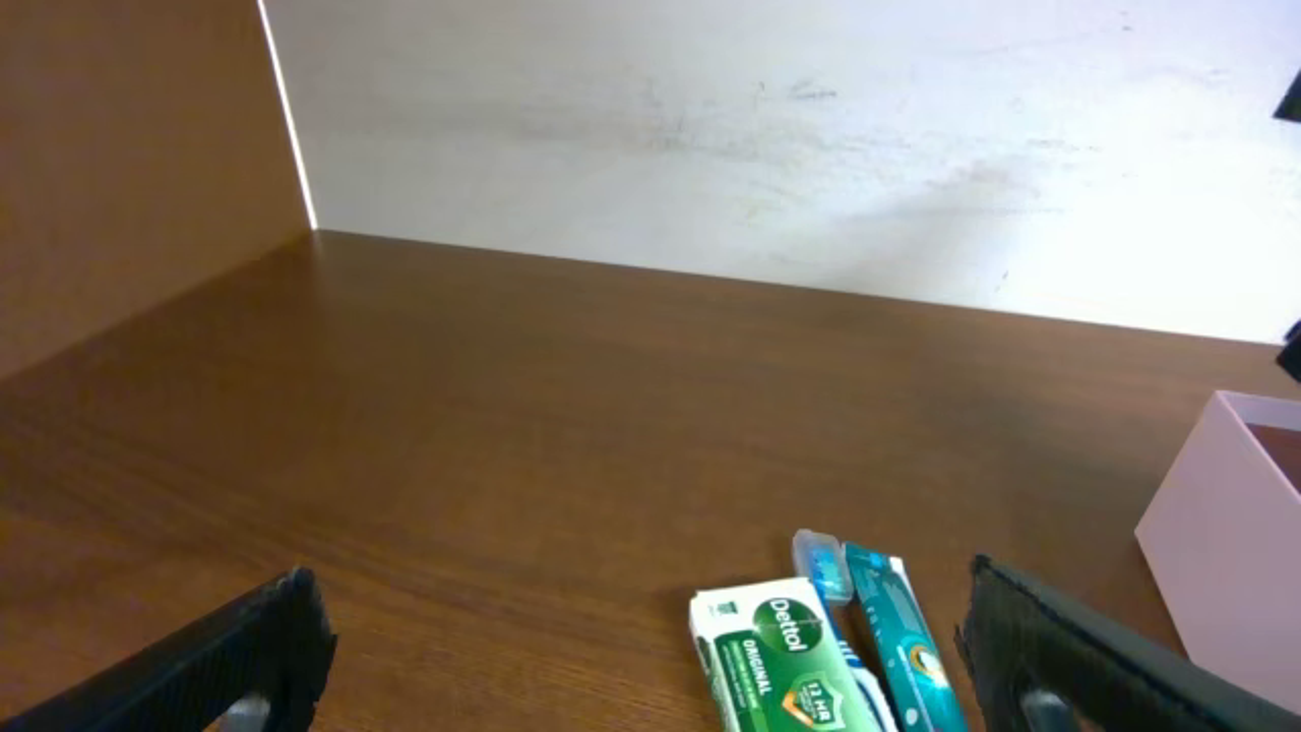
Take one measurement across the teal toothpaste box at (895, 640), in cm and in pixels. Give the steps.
True size ~ 2.3 cm
Edge pixels: (876, 648), (926, 629)
Size in pixels = sqrt((926 - 876)**2 + (648 - 629)**2) = 53 px
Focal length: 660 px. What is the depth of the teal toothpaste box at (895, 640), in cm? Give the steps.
Depth = focal length * true size / size in pixels = 660 * 2.3 / 53 = 28.6 cm
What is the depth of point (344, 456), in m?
0.402
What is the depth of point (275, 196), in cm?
70.8
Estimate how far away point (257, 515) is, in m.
0.356
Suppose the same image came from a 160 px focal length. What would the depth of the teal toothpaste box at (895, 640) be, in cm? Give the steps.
Depth = focal length * true size / size in pixels = 160 * 2.3 / 53 = 6.9 cm
